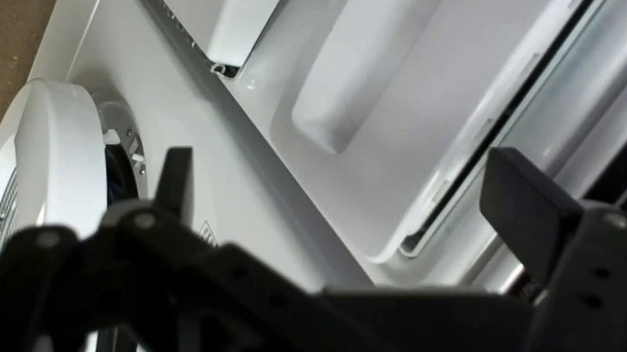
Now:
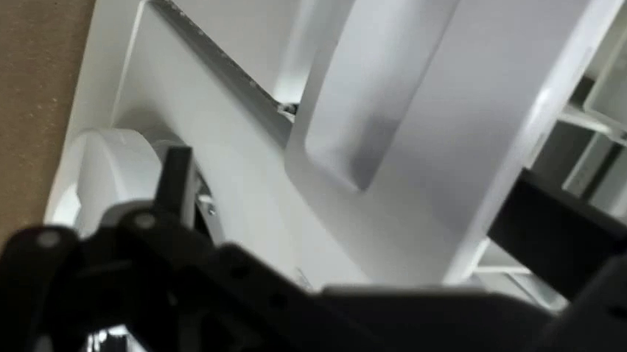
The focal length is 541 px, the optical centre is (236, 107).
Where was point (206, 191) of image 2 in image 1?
[140, 151]
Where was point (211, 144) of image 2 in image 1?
[154, 109]
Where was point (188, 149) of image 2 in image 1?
on the gripper
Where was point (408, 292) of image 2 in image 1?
on the gripper
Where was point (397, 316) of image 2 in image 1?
on the gripper
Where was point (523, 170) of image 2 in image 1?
moved
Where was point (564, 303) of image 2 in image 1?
on the gripper
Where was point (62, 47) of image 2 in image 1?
[30, 6]
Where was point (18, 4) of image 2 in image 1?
out of view
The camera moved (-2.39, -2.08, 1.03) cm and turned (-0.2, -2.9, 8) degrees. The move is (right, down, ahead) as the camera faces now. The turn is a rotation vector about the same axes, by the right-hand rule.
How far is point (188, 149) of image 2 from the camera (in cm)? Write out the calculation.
Match in image 1: it moves with the camera, so can't triangulate
Depth ≈ 15.3 cm
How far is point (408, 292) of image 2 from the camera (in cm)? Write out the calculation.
Match in image 1: it moves with the camera, so can't triangulate
Depth ≈ 9.7 cm
